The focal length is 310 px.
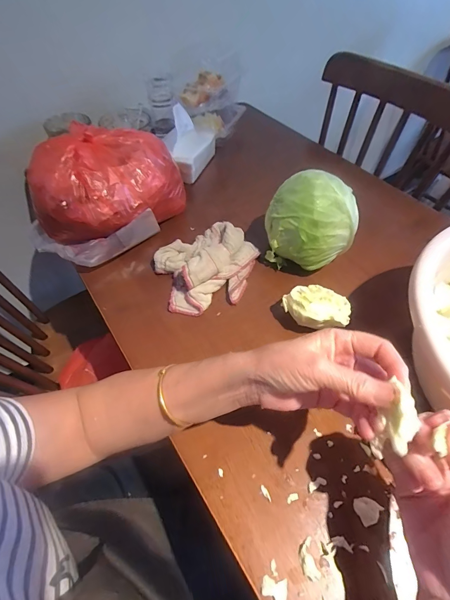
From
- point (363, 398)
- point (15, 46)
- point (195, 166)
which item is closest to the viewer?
point (363, 398)

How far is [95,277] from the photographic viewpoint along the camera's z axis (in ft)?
1.645

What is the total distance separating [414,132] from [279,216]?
0.482 meters

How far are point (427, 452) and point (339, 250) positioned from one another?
296 mm

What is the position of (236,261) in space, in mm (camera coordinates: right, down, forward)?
(18, -59, 485)

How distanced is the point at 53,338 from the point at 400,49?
164.1cm

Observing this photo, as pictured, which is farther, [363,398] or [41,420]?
[41,420]

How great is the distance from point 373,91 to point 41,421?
2.880 ft

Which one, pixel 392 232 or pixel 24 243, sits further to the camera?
pixel 24 243

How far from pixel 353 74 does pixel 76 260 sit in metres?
0.722

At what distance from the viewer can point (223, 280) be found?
471 millimetres

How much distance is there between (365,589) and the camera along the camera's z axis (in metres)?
0.273

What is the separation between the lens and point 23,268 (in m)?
0.875

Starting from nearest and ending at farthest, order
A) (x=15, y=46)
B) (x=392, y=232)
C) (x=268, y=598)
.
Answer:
(x=268, y=598) < (x=15, y=46) < (x=392, y=232)

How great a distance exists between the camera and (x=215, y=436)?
34.9 centimetres

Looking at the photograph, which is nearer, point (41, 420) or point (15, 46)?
point (41, 420)

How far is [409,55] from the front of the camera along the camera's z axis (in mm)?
1276

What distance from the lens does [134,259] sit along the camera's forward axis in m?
0.541

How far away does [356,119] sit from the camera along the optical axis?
761 mm

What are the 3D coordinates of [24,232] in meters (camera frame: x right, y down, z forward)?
(-0.510, -0.172, 0.799)

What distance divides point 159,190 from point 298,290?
0.894ft

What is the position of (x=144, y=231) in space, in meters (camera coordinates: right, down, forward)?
(-0.133, -0.112, 0.515)

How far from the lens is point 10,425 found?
0.868 ft
